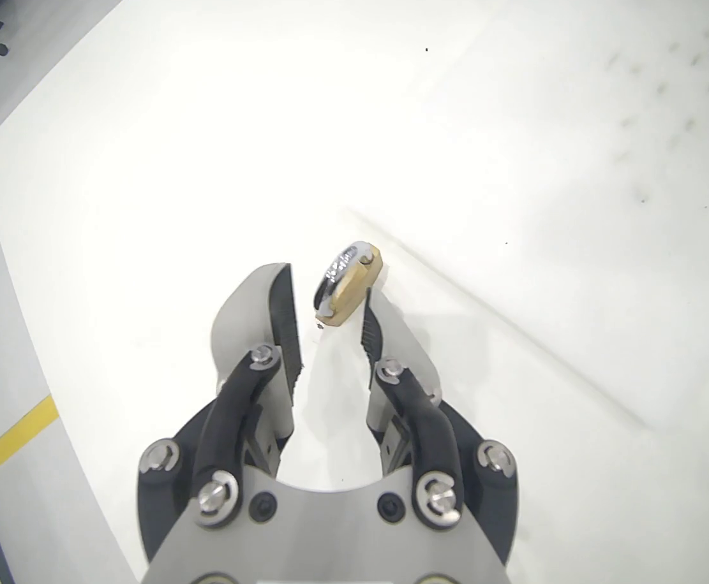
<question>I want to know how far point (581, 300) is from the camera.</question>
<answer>about 159 millimetres</answer>
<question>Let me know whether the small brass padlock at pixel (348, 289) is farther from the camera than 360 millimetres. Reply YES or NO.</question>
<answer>NO</answer>
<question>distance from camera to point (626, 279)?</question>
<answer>about 157 millimetres</answer>
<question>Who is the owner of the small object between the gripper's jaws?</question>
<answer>The photo cannot show that.</answer>
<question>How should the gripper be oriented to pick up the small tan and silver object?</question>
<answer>Rotate the jaws to align with the object's slanted long sides, then close them gently across its narrow width.</answer>
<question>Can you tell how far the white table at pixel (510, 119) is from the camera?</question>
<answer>about 173 millimetres</answer>
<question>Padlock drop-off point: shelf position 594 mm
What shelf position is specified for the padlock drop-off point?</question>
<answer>594 mm</answer>
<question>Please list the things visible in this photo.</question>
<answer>A gripper, a small brass-coloured padlock, a white surface, and grey floor with a yellow stripe.</answer>
